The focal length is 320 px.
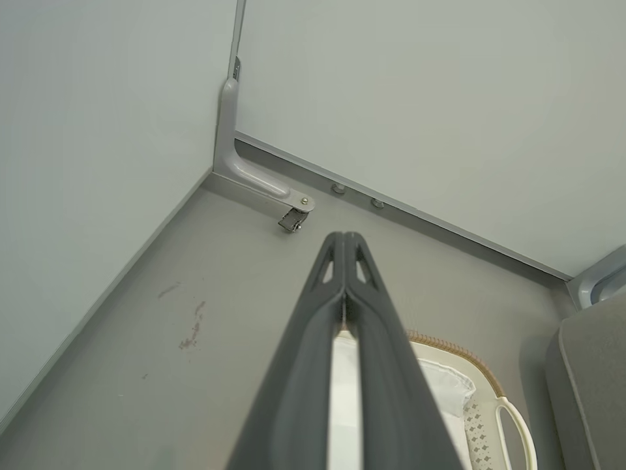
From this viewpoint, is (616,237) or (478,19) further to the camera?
(616,237)

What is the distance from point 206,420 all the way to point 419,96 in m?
0.61

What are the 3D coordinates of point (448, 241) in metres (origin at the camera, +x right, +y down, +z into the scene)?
(0.363, 0.015, 0.821)

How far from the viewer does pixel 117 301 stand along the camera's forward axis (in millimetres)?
492

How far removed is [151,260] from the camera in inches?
21.49

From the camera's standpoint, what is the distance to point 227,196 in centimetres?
68.2

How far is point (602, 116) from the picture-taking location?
49.9 centimetres

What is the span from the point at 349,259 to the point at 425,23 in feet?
1.78

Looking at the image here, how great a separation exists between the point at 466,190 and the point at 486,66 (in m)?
0.26

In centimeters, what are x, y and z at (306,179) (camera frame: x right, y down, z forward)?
(-1.2, -14.1, 79.9)

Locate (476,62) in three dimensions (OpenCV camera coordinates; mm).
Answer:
(272, -288, 493)

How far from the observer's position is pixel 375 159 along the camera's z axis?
66.6 cm

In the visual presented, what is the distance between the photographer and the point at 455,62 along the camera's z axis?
50.1 centimetres

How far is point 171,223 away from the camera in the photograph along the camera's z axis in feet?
1.97

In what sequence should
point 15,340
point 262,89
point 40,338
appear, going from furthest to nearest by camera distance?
point 262,89 > point 40,338 > point 15,340

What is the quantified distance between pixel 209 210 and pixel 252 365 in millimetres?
313

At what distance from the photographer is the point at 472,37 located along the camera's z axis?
1.543ft

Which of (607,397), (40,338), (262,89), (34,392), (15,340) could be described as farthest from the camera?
(262,89)

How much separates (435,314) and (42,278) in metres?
0.63

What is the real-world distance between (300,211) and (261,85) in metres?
0.25

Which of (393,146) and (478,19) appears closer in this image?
(478,19)

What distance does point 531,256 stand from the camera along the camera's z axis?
75.5 centimetres

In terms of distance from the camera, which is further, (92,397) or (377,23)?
(377,23)
